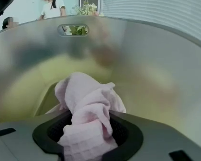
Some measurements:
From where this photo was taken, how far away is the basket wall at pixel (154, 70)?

~0.142 m.

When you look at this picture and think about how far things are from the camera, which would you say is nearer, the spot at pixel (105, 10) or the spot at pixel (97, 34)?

The spot at pixel (97, 34).

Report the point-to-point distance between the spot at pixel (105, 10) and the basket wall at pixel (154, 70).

~0.797 m.

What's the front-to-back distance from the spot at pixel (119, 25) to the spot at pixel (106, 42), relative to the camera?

~0.033 m.

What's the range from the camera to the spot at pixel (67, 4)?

~0.900 m.

